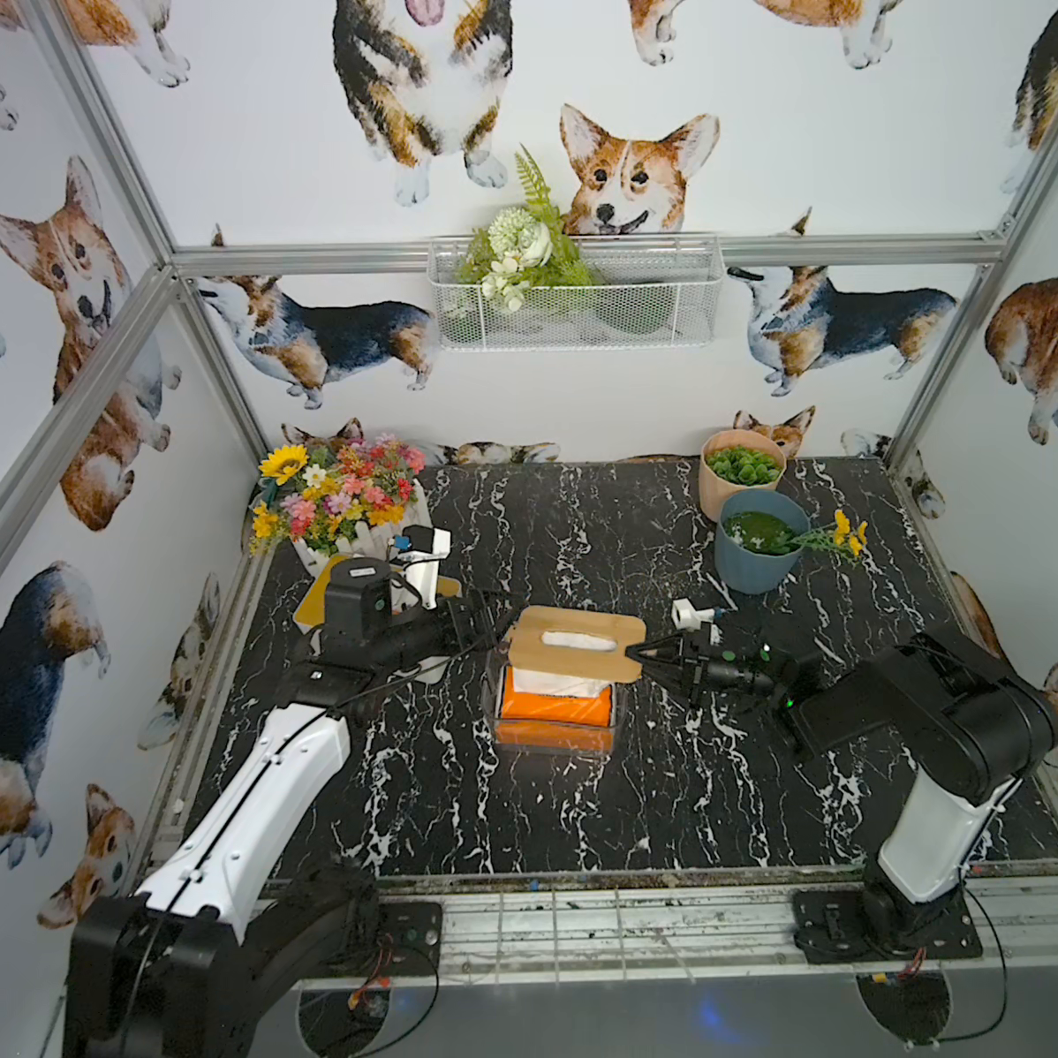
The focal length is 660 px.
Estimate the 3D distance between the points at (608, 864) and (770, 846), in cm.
20.4
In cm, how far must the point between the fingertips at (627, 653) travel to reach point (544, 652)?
10.6
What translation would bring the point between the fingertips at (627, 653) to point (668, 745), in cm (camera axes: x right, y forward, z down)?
6.2, 5.6, 13.7
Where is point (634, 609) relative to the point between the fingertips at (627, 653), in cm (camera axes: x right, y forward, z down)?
3.1, 19.4, -2.9
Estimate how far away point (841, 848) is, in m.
0.817
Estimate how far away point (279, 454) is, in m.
0.975
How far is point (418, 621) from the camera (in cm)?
69.4
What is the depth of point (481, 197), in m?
0.894
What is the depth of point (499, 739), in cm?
89.0
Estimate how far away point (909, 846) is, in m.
0.626
